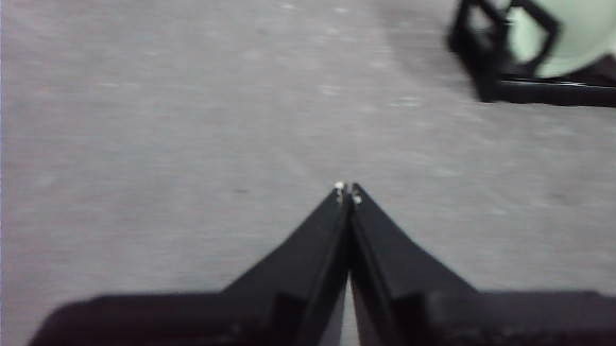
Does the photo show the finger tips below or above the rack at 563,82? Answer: below
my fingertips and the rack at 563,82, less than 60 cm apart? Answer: yep
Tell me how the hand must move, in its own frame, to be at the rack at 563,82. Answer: right: 20.4 cm; down: 7.1 cm; forward: 32.2 cm
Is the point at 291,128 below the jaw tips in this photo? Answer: nope
